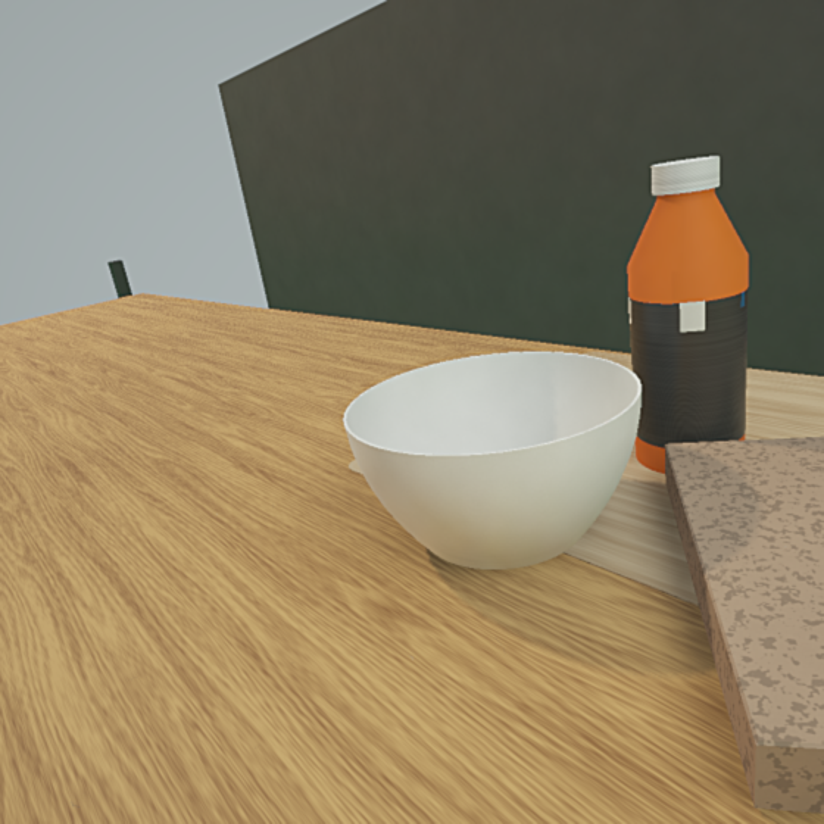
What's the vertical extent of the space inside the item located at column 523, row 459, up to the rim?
0.07 m
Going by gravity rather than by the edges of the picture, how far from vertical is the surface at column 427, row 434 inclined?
22°
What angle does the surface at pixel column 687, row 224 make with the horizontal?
64°
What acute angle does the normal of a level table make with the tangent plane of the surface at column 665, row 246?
26°
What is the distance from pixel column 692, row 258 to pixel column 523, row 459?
0.14 m
